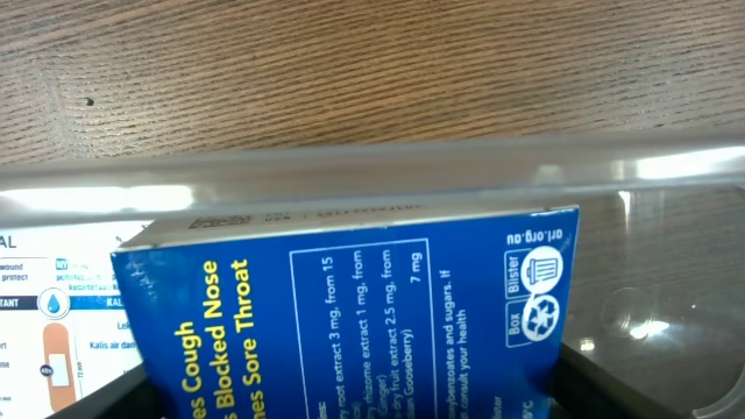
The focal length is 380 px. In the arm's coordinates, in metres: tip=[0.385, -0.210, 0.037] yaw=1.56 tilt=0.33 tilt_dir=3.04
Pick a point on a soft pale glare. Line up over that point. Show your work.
Soft pale glare: at (694, 163)
Spot straight below the gripper: (369, 344)
Offset right in the picture: about 0.123 m
Offset up in the picture: about 0.046 m
Picture right, in the arm's axes = (cos(yaw), sin(yaw)) = (cos(1.56), sin(1.56)) = (0.011, 1.000)
Picture up, in the arm's axes = (-sin(yaw), cos(yaw)) = (-1.000, 0.011)
Move = offset right * picture right + offset up * picture up = 0.123 * (0.011, 1.000) + 0.046 * (-1.000, 0.011) = (-0.045, 0.124) m
New position = tip + move = (0.385, -0.210) + (-0.045, 0.124) = (0.340, -0.086) m
Length of the move = sqrt((-0.045)^2 + 0.124^2) = 0.132 m
Lined up to begin with (within 0.02 m)? 0.132 >= 0.02, so no
